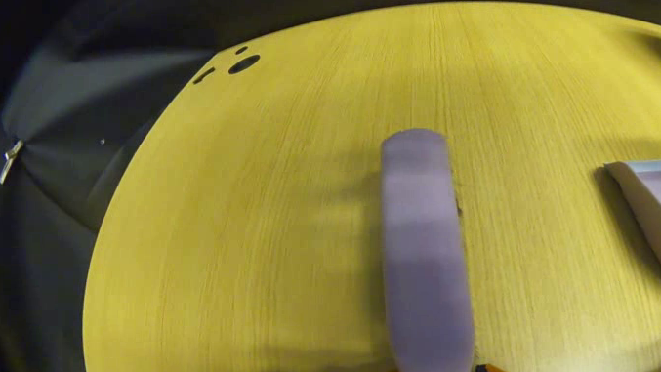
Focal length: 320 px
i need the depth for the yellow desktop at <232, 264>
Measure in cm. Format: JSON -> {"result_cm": 20.0}
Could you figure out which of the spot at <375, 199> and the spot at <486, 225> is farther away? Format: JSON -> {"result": "spot at <375, 199>"}
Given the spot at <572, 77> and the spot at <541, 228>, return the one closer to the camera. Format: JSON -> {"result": "spot at <541, 228>"}
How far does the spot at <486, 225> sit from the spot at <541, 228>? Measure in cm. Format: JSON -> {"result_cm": 3.2}
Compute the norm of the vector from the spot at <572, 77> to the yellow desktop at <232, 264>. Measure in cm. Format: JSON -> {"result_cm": 32.6}
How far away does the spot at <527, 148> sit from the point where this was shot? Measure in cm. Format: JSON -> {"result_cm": 17.6}
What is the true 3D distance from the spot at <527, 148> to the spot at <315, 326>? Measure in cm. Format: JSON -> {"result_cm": 18.3}
